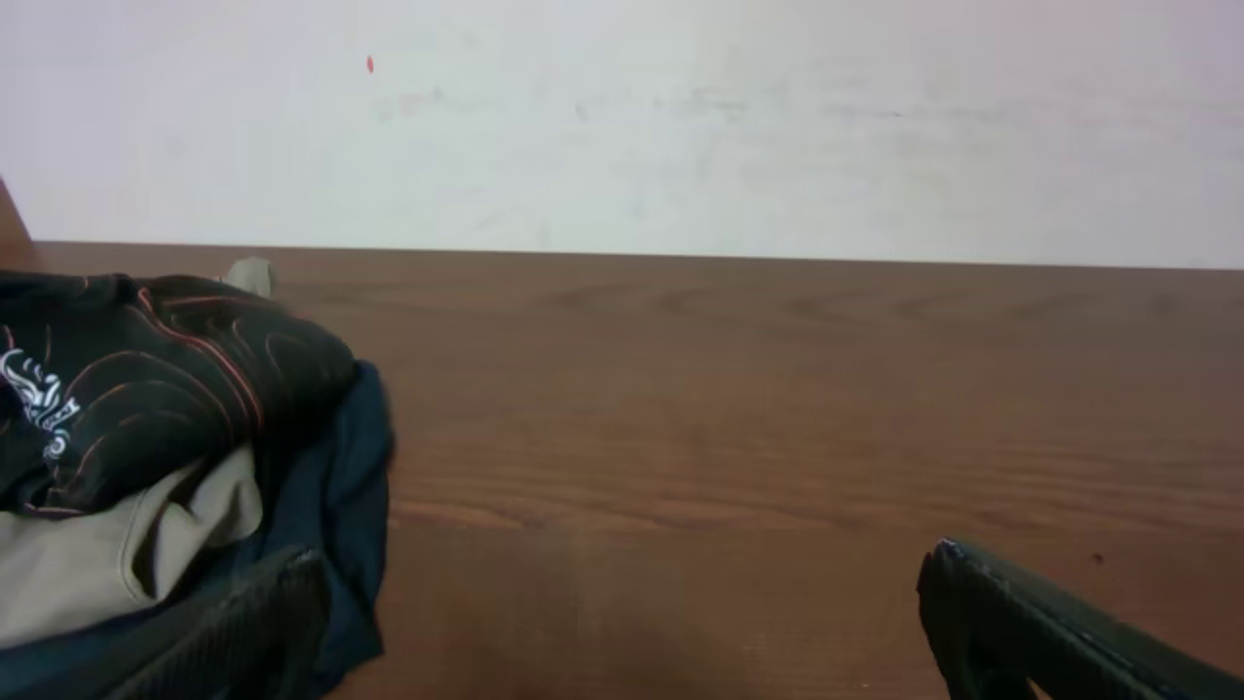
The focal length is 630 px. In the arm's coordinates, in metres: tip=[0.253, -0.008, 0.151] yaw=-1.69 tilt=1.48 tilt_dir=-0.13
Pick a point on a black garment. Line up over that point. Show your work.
Black garment: at (162, 368)
Going straight down, the gripper lands: below the image
Offset right in the image: about -0.182 m
Offset up in the image: about 0.147 m
Image right, in the arm's axes = (cos(yaw), sin(yaw)) = (cos(-1.69), sin(-1.69)) = (-0.119, -0.993)
Image up, in the arm's axes = (-sin(yaw), cos(yaw)) = (0.993, -0.119)
Move = offset right * image right + offset up * image up = -0.182 * (-0.119, -0.993) + 0.147 * (0.993, -0.119) = (0.168, 0.163) m
Target = tip + move = (0.253, -0.008) + (0.168, 0.163) = (0.421, 0.155) m
Length of the move = sqrt(0.168^2 + 0.163^2) = 0.234 m
Lined up before moving (within 0.02 m)? 0.234 >= 0.02, so no
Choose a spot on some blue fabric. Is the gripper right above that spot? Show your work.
Blue fabric: at (321, 479)
Going straight down, the gripper lands: below the image
Offset right in the image: about -0.141 m
Offset up in the image: about 0.167 m
Image right, in the arm's axes = (cos(yaw), sin(yaw)) = (cos(-1.69), sin(-1.69)) = (-0.119, -0.993)
Image up, in the arm's axes = (-sin(yaw), cos(yaw)) = (0.993, -0.119)
Move = offset right * image right + offset up * image up = -0.141 * (-0.119, -0.993) + 0.167 * (0.993, -0.119) = (0.183, 0.120) m
Target = tip + move = (0.253, -0.008) + (0.183, 0.120) = (0.436, 0.112) m
Length of the move = sqrt(0.183^2 + 0.120^2) = 0.219 m
Lined up (within 0.02 m)? 0.219 >= 0.02, so no
